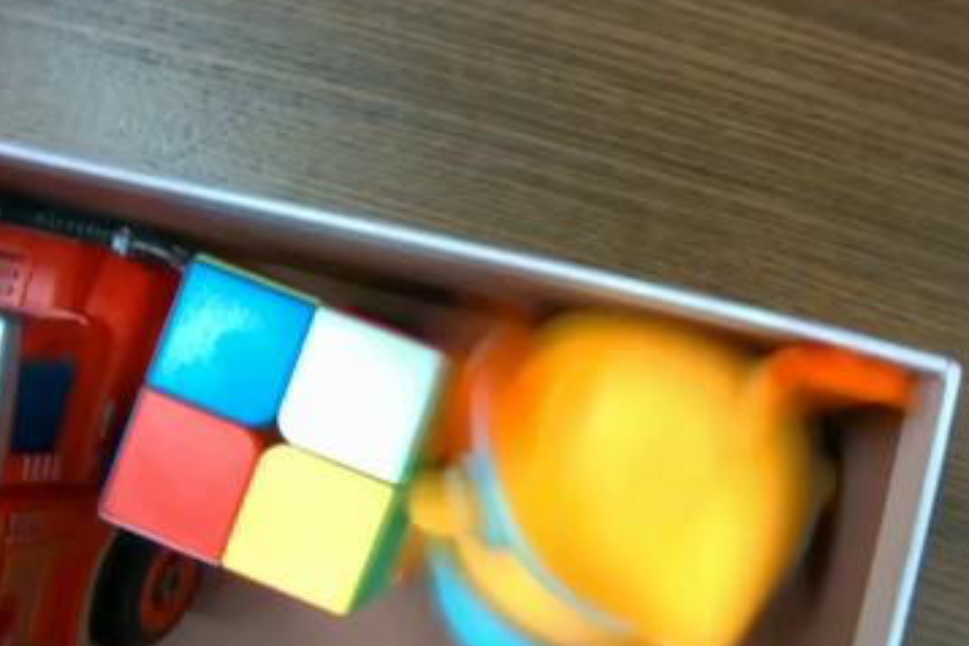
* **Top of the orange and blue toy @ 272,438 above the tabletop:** 0.052 m.
